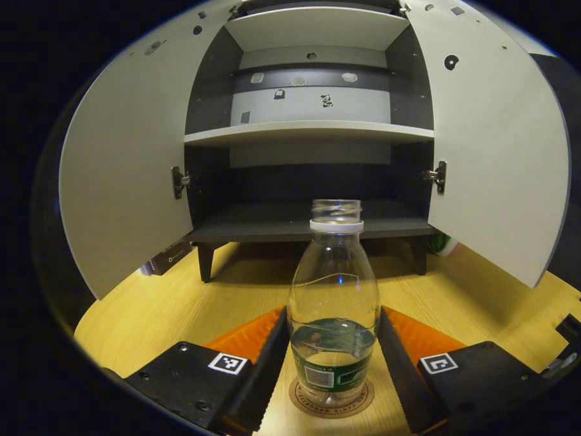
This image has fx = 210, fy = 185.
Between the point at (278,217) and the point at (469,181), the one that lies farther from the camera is the point at (278,217).
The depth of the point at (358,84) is 0.482 metres.
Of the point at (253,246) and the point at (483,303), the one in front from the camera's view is the point at (483,303).
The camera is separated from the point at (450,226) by 0.252 metres.
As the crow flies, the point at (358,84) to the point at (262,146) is 0.371 metres.
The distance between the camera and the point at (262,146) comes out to 0.540 metres.
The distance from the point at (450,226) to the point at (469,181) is 0.092 metres.
